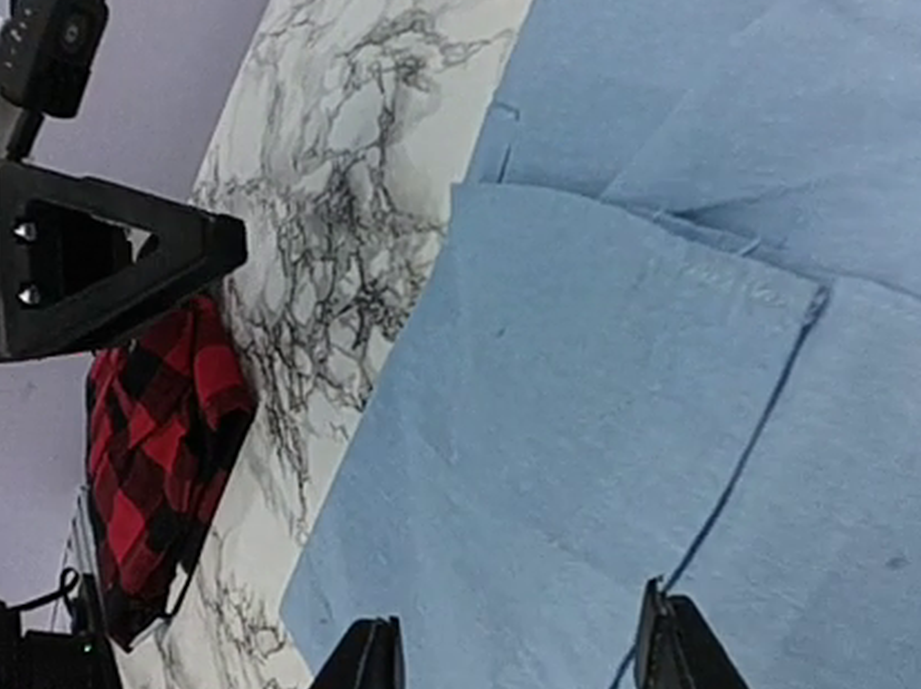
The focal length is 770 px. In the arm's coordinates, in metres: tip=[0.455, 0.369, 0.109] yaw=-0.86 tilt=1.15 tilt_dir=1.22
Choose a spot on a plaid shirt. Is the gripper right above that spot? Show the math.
Plaid shirt: at (170, 402)
Spot straight below the gripper: (771, 622)
Error right in the picture ≈ -0.360 m
Error up in the picture ≈ 0.123 m
Picture right, in the arm's axes = (cos(yaw), sin(yaw)) = (cos(-0.86), sin(-0.86)) = (0.652, -0.758)
Picture up, in the arm's axes = (-sin(yaw), cos(yaw)) = (0.758, 0.652)
Move = error right × picture right + error up × picture up = -0.360 × (0.652, -0.758) + 0.123 × (0.758, 0.652) = (-0.141, 0.353) m
Target = tip + move = (0.455, 0.369) + (-0.141, 0.353) = (0.314, 0.722) m
Distance to move = √((-0.141)² + 0.353²) = 0.380 m
Lined up (within 0.02 m)? 0.380 ≥ 0.02, so no
